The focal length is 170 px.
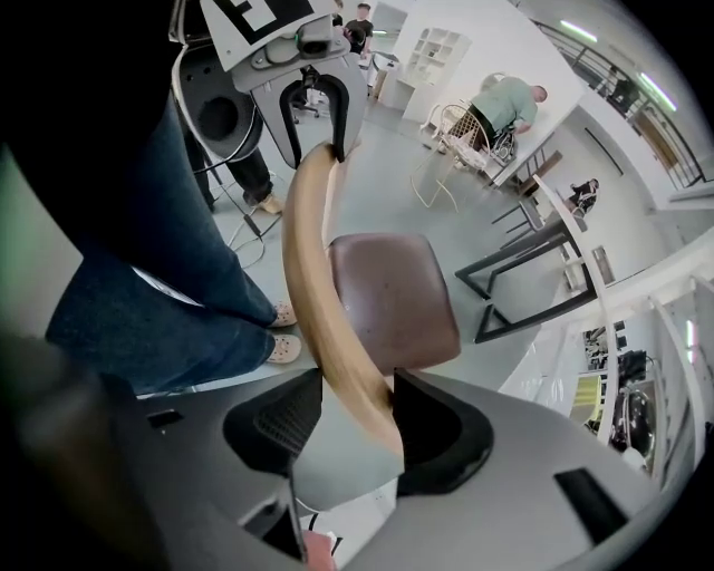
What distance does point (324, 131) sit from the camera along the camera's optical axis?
130.6 centimetres

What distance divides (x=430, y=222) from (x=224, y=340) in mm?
1360

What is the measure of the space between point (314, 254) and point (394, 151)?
6.740 feet

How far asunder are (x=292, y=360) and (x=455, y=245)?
1.303m

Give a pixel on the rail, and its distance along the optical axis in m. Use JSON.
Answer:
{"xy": [318, 278], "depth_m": 0.104}

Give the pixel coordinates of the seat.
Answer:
(389, 301)

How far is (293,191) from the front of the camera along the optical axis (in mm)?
118

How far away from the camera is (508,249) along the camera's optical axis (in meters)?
0.685

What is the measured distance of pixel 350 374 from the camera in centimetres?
9.9

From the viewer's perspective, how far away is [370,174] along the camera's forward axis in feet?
4.081

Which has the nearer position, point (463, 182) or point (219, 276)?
point (219, 276)

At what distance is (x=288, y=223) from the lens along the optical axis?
0.112m

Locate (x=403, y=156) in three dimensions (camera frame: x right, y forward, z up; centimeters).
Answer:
(48.9, 150.8, 137.5)

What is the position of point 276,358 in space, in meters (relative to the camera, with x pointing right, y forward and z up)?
(-0.346, 0.643, -0.312)

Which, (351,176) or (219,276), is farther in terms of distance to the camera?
(351,176)

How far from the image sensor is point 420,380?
0.280ft

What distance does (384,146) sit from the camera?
1510 mm

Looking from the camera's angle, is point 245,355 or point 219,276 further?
point 245,355

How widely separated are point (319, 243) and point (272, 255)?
810 millimetres
